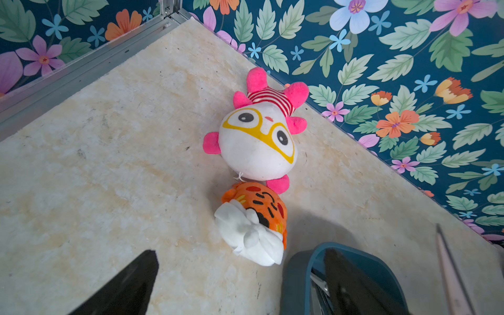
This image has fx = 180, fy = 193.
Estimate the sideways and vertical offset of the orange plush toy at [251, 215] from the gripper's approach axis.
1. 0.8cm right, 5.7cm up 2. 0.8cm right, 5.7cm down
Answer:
2
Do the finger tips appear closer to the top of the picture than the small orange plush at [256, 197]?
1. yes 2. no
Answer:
2
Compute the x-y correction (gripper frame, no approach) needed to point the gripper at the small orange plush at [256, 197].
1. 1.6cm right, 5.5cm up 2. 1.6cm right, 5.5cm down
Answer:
2
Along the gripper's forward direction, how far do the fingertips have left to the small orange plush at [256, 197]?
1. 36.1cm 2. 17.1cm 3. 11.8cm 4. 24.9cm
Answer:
3
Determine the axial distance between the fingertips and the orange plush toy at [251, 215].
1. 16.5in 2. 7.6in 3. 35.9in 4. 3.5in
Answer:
4
